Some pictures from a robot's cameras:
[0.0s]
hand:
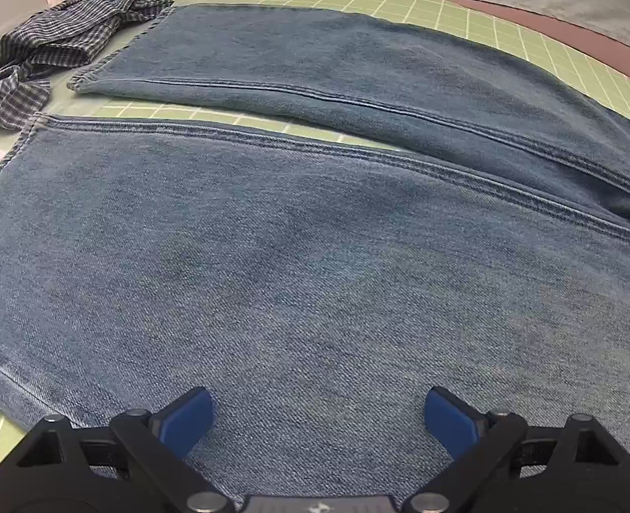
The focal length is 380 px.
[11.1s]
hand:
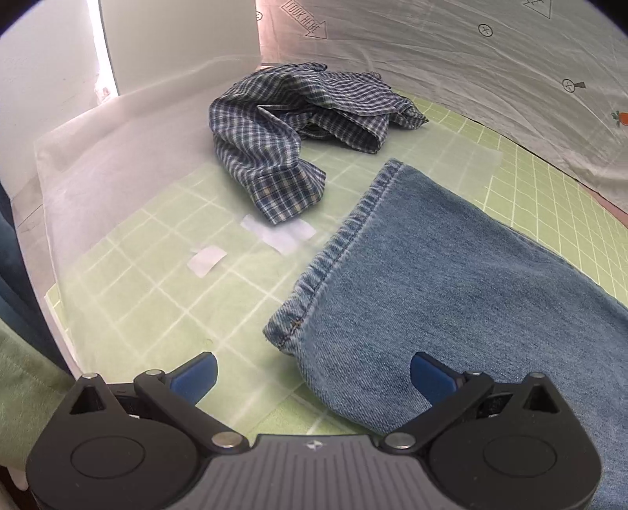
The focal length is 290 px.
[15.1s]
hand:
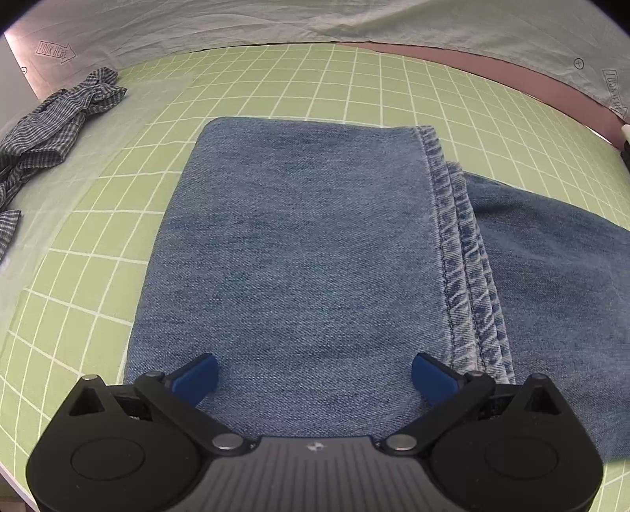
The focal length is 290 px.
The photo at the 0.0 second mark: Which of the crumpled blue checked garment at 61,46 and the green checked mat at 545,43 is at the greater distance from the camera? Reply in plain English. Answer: The green checked mat is further away.
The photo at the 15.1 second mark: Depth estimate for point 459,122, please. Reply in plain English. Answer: 26.8 cm from the camera.
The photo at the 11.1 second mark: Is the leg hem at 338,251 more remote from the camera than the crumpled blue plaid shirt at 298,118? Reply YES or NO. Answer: NO
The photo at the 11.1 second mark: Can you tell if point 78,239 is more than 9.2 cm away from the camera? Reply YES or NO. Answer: YES
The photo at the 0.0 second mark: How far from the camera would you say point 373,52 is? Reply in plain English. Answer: About 30.6 cm from the camera.
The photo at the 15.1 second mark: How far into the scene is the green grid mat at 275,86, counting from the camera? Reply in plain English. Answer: Estimated at 30.0 cm.
